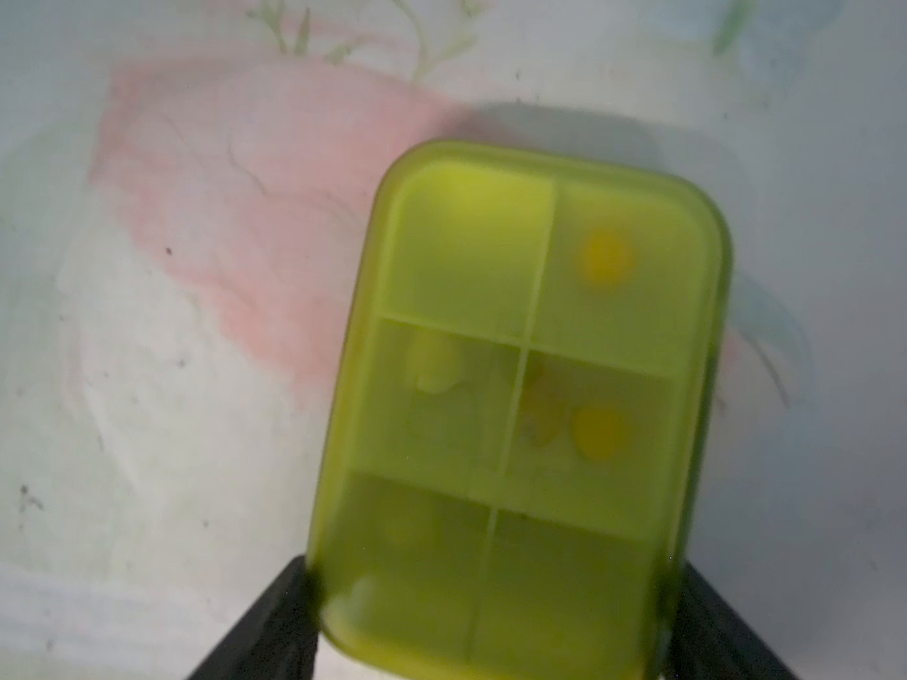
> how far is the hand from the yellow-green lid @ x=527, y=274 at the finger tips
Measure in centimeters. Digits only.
6.0
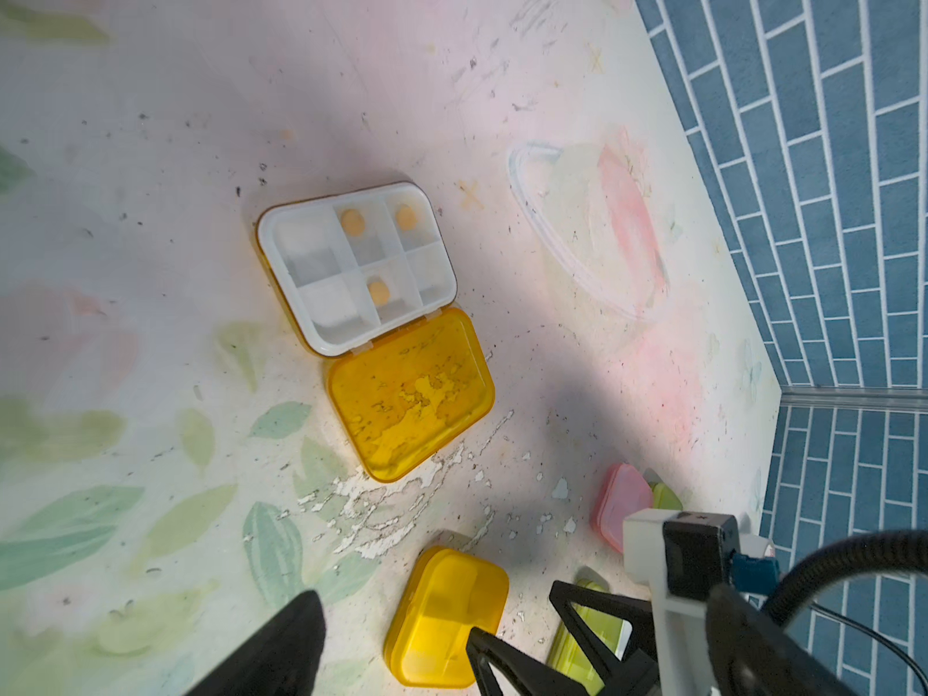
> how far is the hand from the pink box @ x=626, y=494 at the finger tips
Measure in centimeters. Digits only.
30.9
